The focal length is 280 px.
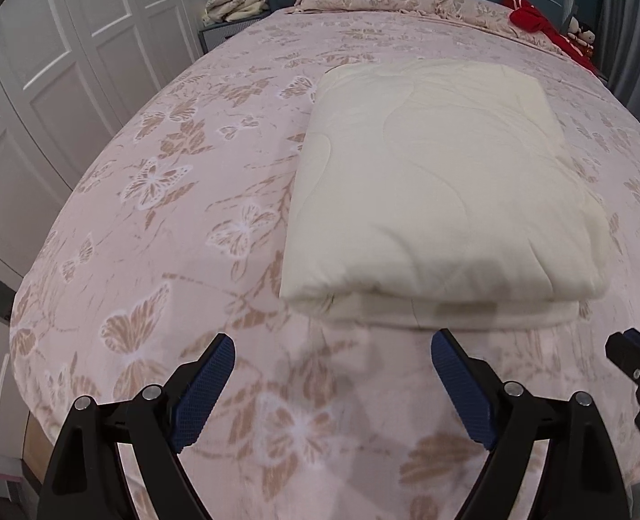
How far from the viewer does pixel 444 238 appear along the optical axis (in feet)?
0.437

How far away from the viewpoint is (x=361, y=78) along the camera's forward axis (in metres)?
0.224

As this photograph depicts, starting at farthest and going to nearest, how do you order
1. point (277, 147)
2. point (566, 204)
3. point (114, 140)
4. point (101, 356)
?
point (114, 140) > point (277, 147) > point (101, 356) > point (566, 204)

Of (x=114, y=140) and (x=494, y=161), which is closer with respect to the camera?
(x=494, y=161)

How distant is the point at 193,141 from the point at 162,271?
0.745 feet

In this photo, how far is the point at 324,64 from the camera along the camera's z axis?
48.3cm

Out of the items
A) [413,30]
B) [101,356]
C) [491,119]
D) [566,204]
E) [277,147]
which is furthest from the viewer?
[413,30]

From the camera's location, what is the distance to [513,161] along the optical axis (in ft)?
0.469

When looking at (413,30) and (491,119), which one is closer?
(491,119)

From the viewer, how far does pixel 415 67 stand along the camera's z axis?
0.210m

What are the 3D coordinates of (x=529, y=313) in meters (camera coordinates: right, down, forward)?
(0.161, 0.043, 0.167)

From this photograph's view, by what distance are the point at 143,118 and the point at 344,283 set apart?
0.580 metres

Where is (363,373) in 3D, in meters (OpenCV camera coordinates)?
(0.031, 0.082, 0.189)

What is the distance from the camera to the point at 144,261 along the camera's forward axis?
25.9 centimetres

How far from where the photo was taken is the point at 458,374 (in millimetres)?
85

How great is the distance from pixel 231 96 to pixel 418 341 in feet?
1.634

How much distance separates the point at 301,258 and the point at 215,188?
203 millimetres

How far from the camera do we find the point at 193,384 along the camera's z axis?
0.079m

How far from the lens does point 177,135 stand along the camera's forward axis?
15.19 inches

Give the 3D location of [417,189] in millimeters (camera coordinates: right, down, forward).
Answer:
(53, -39, 143)

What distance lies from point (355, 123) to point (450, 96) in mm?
85

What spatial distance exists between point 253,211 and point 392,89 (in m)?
0.180

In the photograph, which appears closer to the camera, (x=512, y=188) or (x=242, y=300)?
(x=512, y=188)
